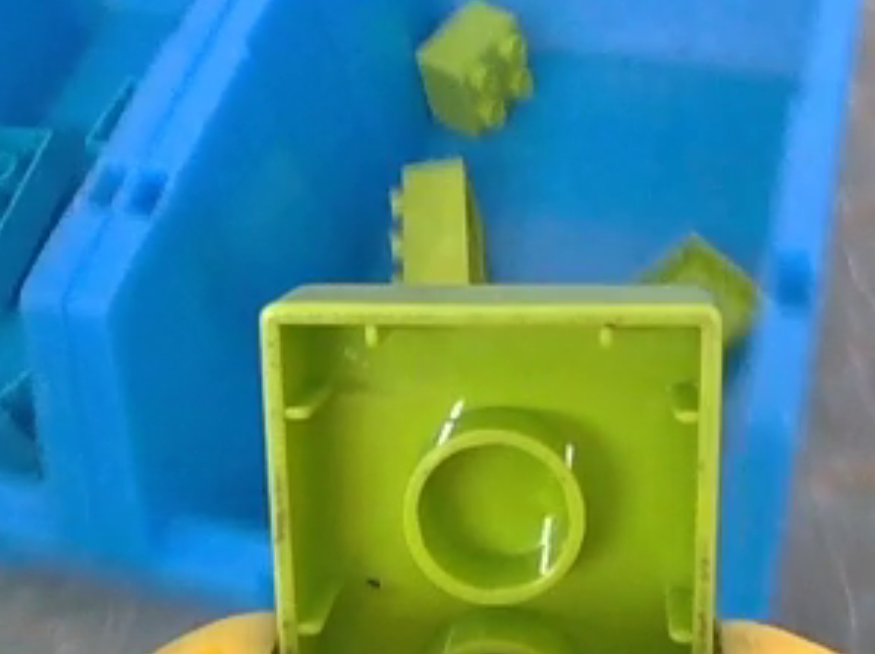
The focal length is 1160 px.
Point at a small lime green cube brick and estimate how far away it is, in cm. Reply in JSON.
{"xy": [472, 66], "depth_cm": 37.8}
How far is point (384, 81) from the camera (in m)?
0.364
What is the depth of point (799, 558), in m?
0.304
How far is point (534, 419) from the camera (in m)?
0.086
